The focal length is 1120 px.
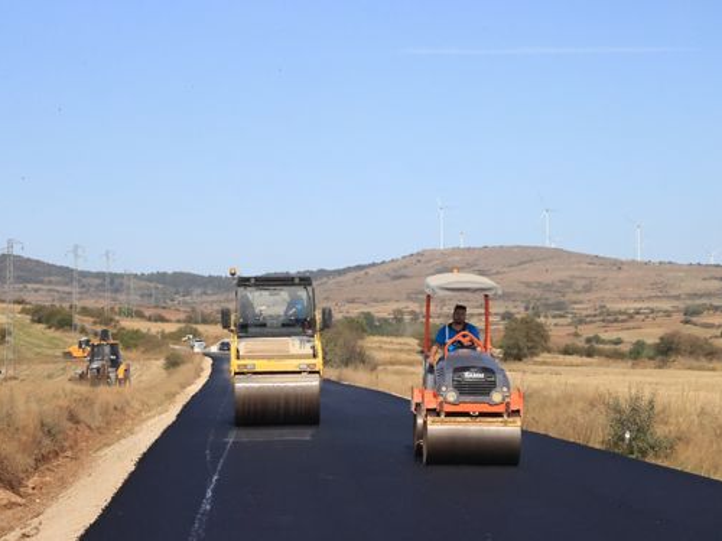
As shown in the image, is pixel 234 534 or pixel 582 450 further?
pixel 582 450

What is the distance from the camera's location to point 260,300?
25107 mm

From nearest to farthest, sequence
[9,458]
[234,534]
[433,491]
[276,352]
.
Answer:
[234,534] → [433,491] → [9,458] → [276,352]

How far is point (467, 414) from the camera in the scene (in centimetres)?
1605

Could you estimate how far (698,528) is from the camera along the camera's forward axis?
11150mm

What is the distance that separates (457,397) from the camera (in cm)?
1600

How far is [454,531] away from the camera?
10.8 m

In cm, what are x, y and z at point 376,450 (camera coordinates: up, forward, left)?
(-303, 1890, -25)

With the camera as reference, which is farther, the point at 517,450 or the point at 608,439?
the point at 608,439

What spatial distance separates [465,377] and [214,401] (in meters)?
22.7

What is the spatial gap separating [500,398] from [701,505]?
3.81 metres

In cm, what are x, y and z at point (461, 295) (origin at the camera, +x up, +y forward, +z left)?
(-39, 1796, -160)

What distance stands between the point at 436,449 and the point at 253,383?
8.61m

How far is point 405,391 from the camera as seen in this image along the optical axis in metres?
42.2

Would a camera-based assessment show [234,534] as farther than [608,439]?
No

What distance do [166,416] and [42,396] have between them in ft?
12.4

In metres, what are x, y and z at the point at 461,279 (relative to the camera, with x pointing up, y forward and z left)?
(-0.13, 17.30, -1.54)

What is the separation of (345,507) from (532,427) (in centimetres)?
1276

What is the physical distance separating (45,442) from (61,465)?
1448mm

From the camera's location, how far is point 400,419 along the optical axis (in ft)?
88.3

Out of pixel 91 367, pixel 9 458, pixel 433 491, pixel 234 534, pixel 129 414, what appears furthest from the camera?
pixel 91 367

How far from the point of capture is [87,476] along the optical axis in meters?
17.5

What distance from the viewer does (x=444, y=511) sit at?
12157mm
